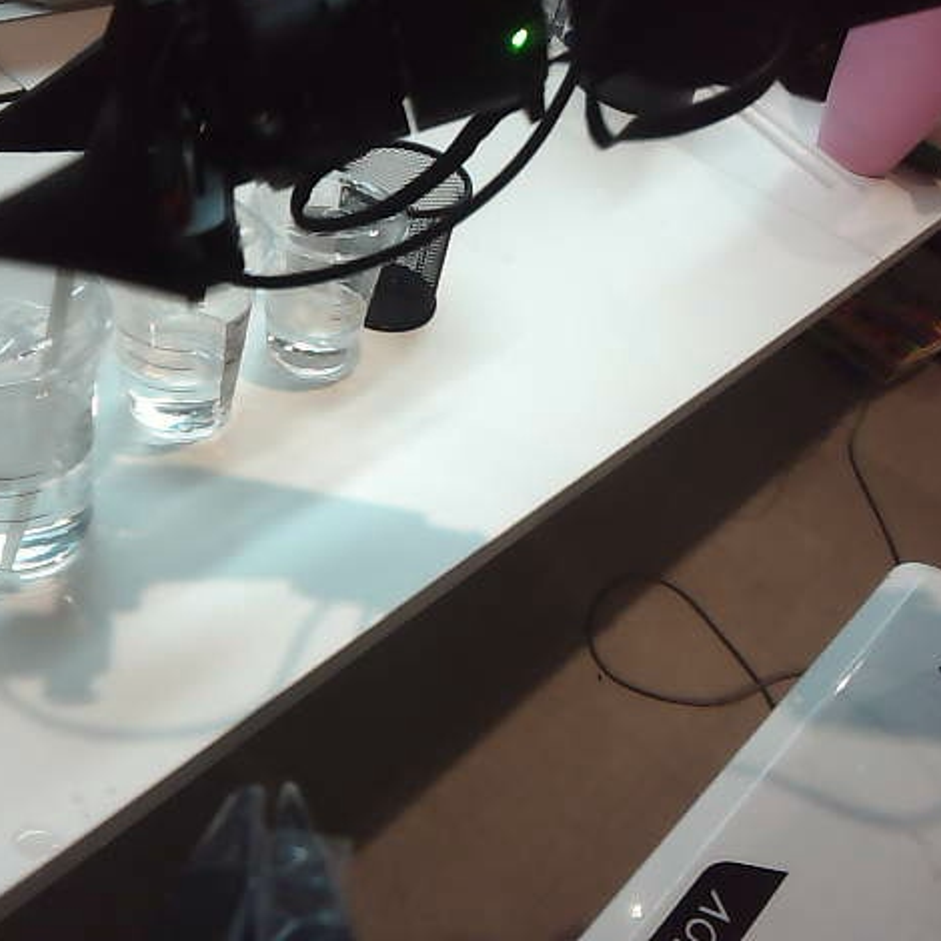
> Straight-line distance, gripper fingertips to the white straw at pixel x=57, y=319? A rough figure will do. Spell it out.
Three hundred twenty-seven millimetres
